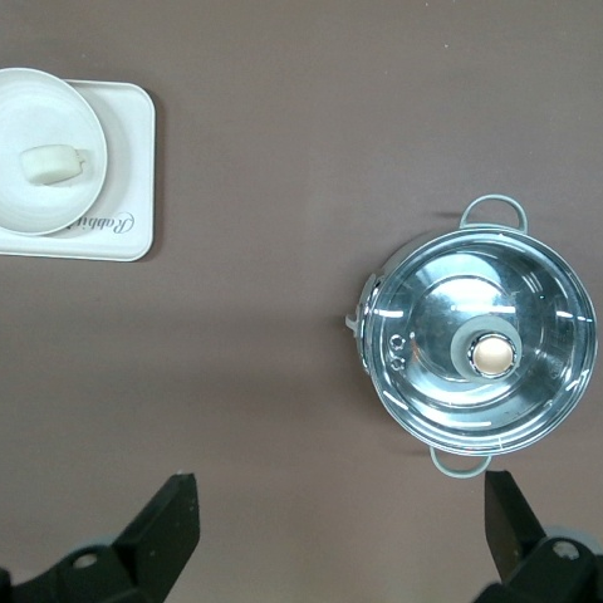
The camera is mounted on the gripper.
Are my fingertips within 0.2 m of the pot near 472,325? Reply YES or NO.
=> NO
